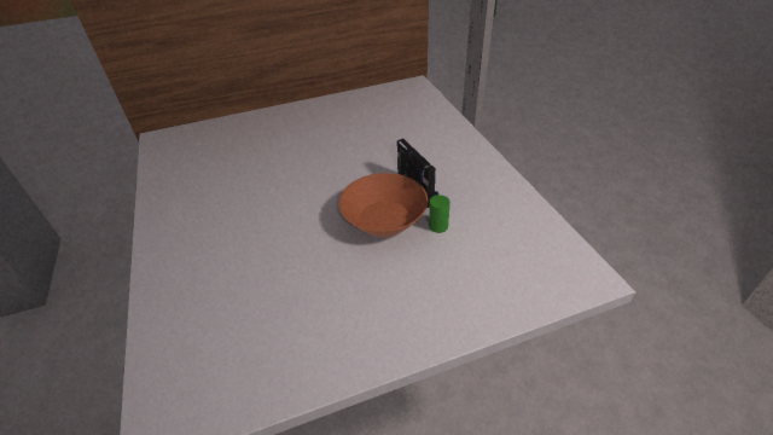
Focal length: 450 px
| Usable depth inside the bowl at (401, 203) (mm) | 45 millimeters |
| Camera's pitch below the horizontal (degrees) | 43 degrees |
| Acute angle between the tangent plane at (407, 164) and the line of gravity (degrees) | 0 degrees |
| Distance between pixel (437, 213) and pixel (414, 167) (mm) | 121 millimeters |
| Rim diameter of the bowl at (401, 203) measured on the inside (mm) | 161 millimeters |
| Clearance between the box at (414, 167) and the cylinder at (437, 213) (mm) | 36 millimeters |
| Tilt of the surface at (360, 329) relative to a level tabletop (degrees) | 0 degrees |
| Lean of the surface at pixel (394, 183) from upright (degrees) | 34 degrees |
